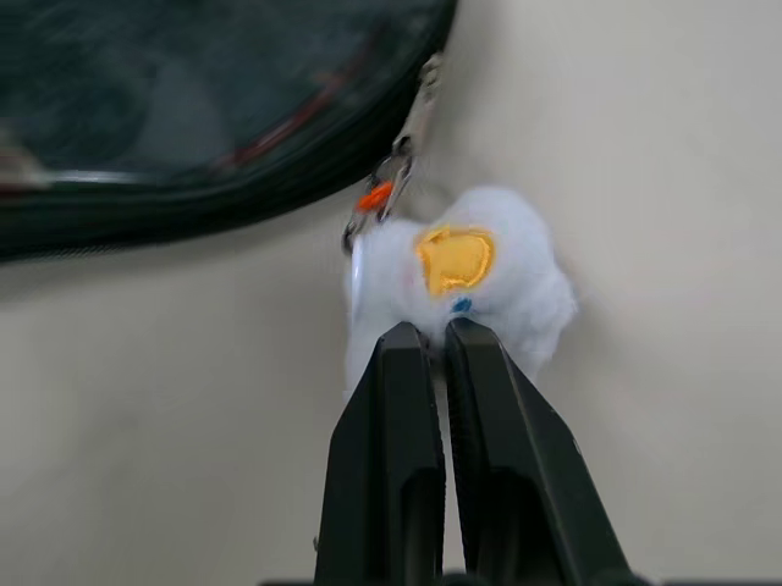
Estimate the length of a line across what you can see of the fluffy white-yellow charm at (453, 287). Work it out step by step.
Physical size ≈ 4.8 cm
Opposite edges: (351, 296), (565, 278)
Size in the image = √((565 - 351)² + (296 - 278)²) = 215 px
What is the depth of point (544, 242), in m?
0.108
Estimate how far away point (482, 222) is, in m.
0.105
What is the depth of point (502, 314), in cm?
10.0
